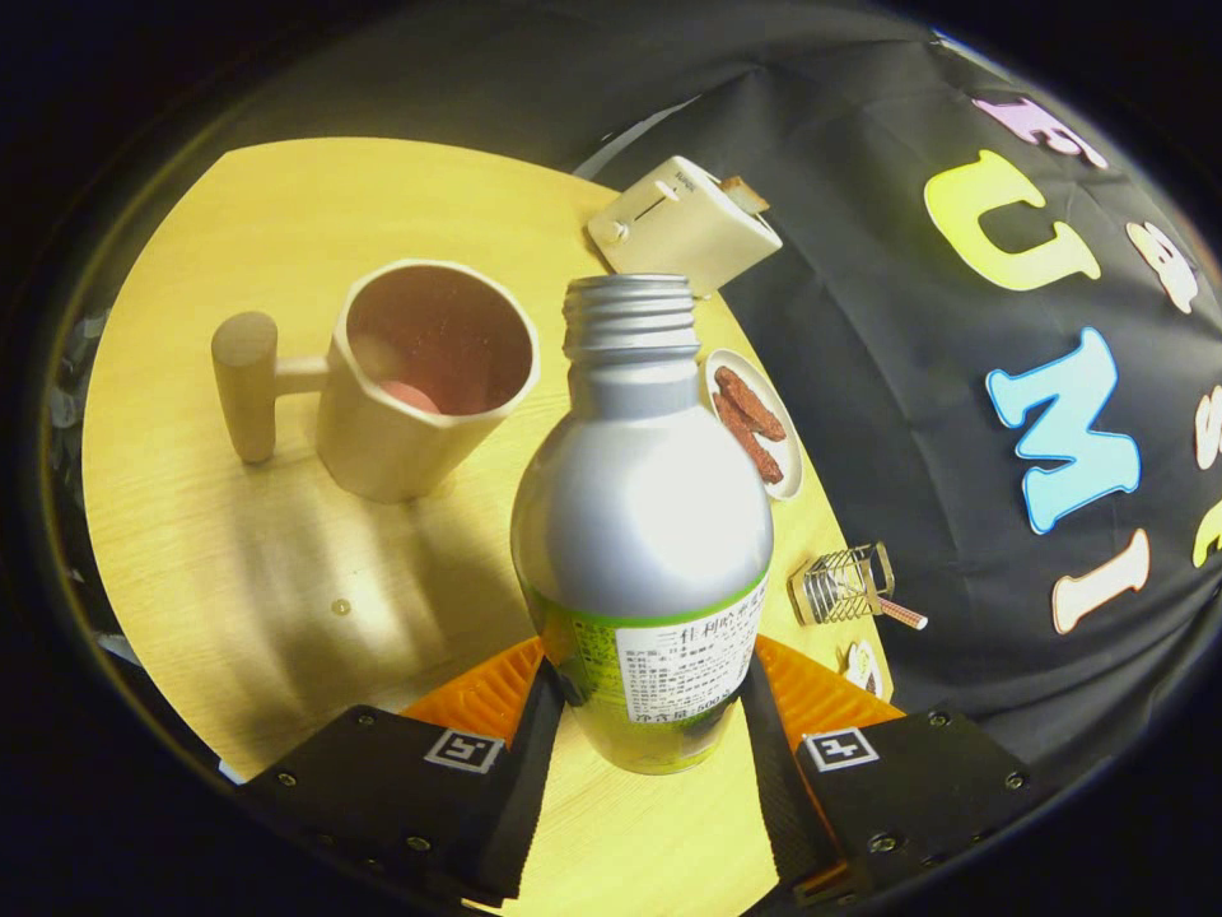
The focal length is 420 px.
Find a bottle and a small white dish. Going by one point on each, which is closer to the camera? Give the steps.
Bottle: at (639, 507), depth ≈ 7.3 cm
Small white dish: at (724, 358), depth ≈ 48.9 cm
Compare the depths: 7.3 < 48.9
Answer: bottle
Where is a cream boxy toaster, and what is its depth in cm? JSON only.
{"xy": [685, 227], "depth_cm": 34.8}
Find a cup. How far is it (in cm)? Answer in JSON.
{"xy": [424, 373], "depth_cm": 20.2}
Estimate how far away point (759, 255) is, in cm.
46.4
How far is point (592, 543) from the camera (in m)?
0.07
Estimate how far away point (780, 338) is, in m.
0.68
